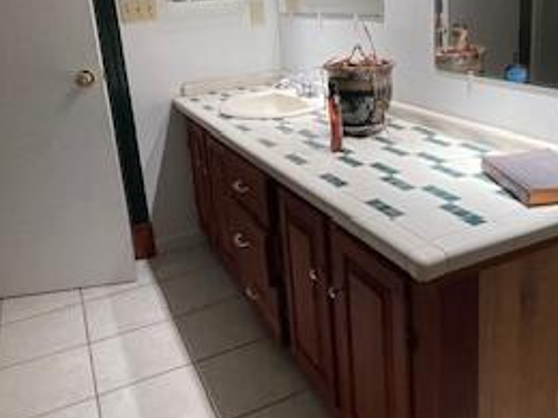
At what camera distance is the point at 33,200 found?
2.37 m

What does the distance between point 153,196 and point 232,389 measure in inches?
45.8

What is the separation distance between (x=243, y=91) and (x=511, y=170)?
1.61 metres

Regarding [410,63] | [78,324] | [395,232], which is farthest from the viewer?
[78,324]

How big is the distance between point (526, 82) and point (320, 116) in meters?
0.78

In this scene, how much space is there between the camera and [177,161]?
8.83ft

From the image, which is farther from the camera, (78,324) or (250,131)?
(78,324)

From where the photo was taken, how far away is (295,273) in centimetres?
158

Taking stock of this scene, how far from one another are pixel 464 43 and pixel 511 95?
22 centimetres

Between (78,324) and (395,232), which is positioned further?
(78,324)

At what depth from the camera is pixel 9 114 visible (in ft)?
7.27

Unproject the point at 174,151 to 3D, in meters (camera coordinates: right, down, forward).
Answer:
(-0.50, -0.31, 2.67)

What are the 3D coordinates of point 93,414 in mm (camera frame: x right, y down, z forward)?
(-566, 615, 1832)

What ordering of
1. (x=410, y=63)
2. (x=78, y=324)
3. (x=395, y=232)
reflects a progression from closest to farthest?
1. (x=395, y=232)
2. (x=410, y=63)
3. (x=78, y=324)

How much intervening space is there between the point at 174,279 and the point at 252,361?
0.73 meters

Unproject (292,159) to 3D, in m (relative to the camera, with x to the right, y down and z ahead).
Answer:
(0.04, -0.15, 1.49)

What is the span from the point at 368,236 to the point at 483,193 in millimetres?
313

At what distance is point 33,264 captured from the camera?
248cm

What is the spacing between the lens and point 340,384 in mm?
1489

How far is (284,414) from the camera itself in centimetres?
174

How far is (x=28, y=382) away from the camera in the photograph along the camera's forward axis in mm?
2018

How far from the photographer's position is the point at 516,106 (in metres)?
1.36
